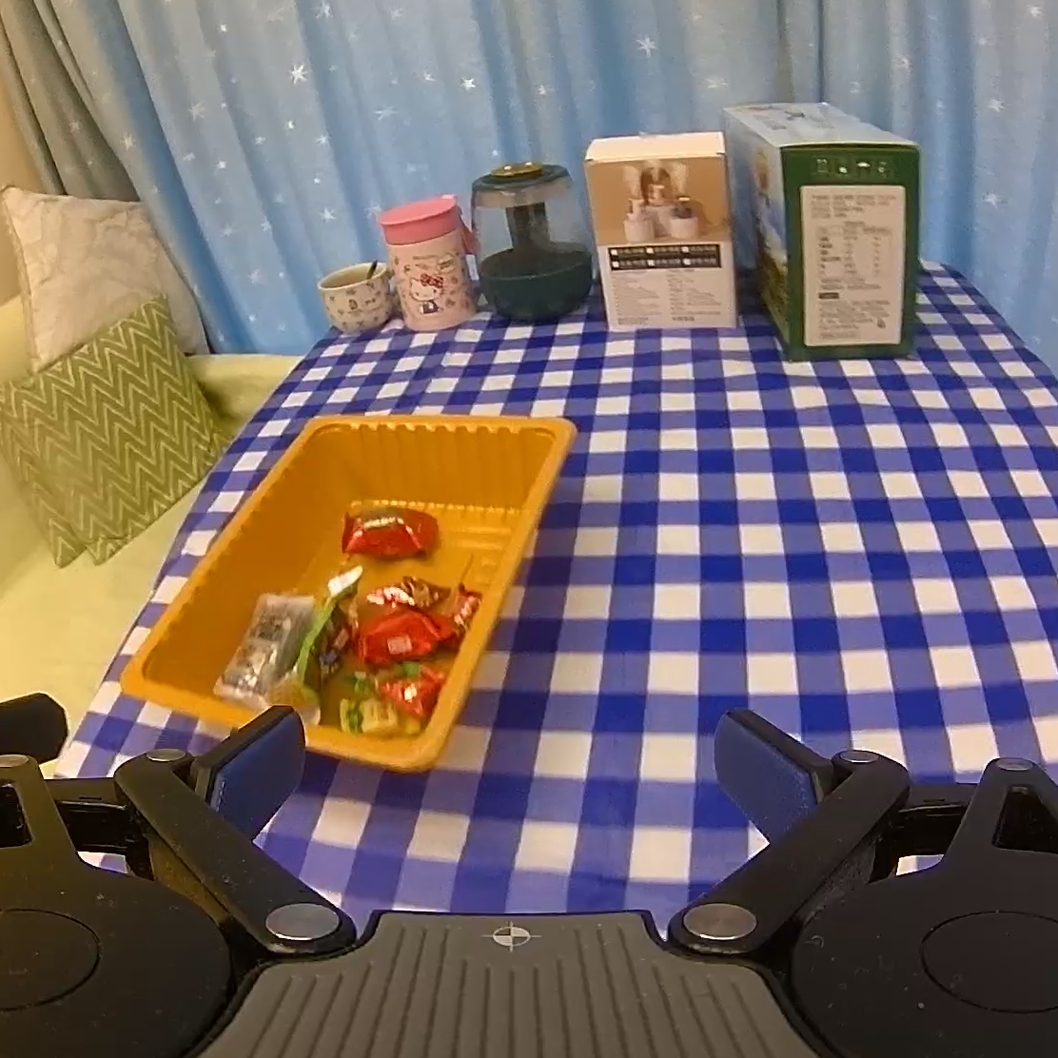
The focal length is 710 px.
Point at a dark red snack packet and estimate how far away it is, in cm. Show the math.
Pixel: (387, 529)
Edge pixels: (342, 532), (438, 532)
Span in pixels = 438 − 342 = 96 px
True span ≈ 6.8 cm
Depth = focal length × true span ÷ span in pixels = 710 × 6.8 ÷ 96 = 50.3 cm
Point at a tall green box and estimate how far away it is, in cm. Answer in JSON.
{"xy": [821, 186], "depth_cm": 48.8}
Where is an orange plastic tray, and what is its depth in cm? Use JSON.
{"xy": [482, 474], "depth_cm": 51.6}
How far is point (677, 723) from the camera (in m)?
0.367
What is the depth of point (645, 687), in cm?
38.9
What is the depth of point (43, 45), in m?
0.995
